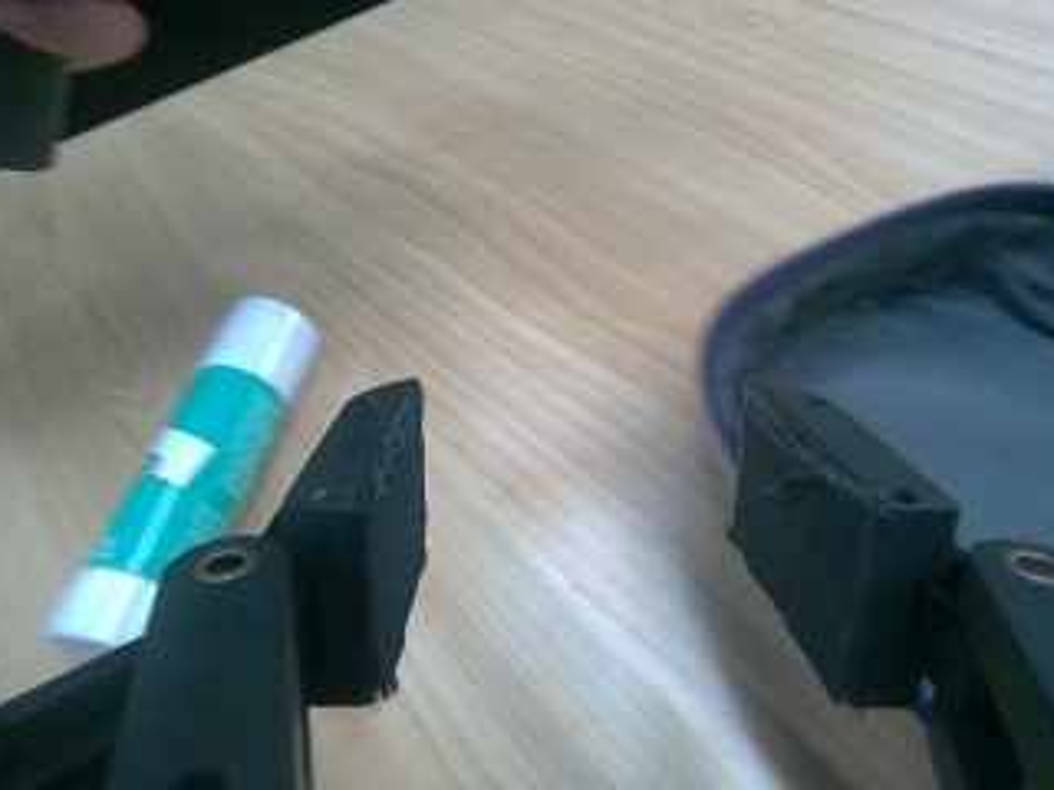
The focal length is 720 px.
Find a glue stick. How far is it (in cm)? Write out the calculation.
Pixel: (202, 472)
Endpoints: (149, 461), (234, 511)
Size in the image = sqrt((234 - 149)**2 + (511 - 461)**2) = 99 px
True size ~ 2.2 cm
Depth = focal length * true size / size in the image = 720 * 2.2 / 99 = 16.0 cm
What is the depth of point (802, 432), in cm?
8.6
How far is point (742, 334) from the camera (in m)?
0.159
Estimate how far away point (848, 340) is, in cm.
18.5
